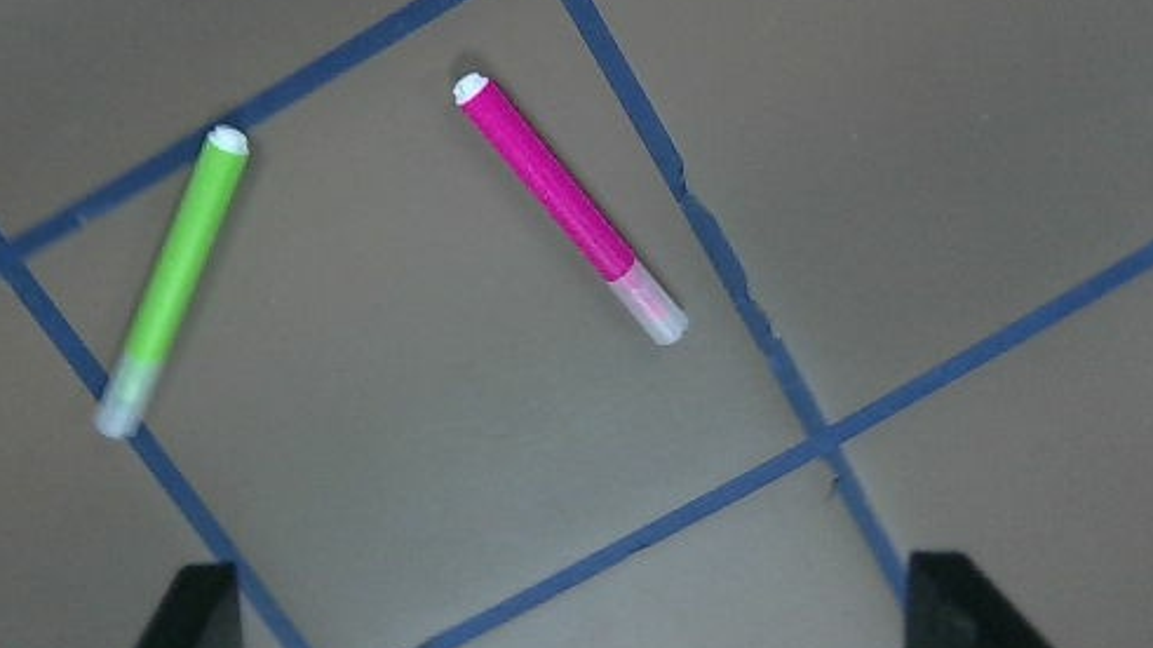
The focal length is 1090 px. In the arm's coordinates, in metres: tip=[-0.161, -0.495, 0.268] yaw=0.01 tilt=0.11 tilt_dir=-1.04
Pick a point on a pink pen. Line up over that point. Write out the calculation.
Pink pen: at (484, 102)
Where the gripper would land: (480, 201)
Offset right in the picture ≈ 0.002 m
Offset up in the picture ≈ 0.040 m
Picture right, in the arm's axes = (cos(yaw), sin(yaw)) = (cos(0.01), sin(0.01)) = (1.000, 0.010)
Picture up, in the arm's axes = (-sin(yaw), cos(yaw)) = (-0.010, 1.000)
Move = offset right × picture right + offset up × picture up = 0.002 × (1.000, 0.010) + 0.040 × (-0.010, 1.000) = (0.002, 0.040) m
New position = tip + move = (-0.161, -0.495) + (0.002, 0.040) = (-0.159, -0.455) m
Distance to move = √(0.002² + 0.040²) = 0.040 m
Lined up before the move (within 0.02 m)? 0.040 ≥ 0.02, so no
